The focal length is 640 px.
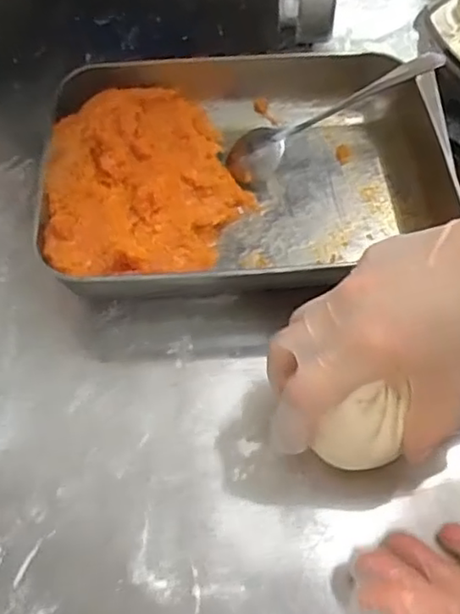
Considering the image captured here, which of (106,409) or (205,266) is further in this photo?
(205,266)

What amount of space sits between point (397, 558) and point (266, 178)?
26.6 centimetres

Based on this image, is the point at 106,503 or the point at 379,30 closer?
the point at 106,503

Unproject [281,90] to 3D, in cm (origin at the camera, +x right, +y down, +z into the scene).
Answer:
(3.9, -16.2, 47.2)

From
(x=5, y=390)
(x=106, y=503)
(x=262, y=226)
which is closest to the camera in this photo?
(x=106, y=503)

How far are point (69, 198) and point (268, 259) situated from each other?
0.425ft

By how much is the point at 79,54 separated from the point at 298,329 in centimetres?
37.5

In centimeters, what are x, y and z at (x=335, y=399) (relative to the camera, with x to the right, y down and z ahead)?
(4.8, 4.2, 29.2)

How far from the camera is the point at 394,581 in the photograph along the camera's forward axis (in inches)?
10.56

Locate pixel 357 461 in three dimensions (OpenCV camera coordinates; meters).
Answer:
(0.063, 0.076, 0.314)

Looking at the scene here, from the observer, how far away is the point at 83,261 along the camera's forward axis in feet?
1.24

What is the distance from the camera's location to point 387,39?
0.52 metres

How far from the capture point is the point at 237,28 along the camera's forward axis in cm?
55.7

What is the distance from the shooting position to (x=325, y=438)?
1.023 feet

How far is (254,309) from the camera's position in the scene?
408 mm

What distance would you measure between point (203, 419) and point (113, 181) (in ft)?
0.54

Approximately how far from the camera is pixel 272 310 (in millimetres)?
409

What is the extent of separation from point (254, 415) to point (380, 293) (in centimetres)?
11.9

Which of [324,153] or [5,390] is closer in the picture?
[5,390]

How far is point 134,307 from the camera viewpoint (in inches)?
15.42

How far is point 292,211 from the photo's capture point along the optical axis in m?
0.43

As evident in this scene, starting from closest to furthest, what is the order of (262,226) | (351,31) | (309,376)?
(309,376)
(262,226)
(351,31)
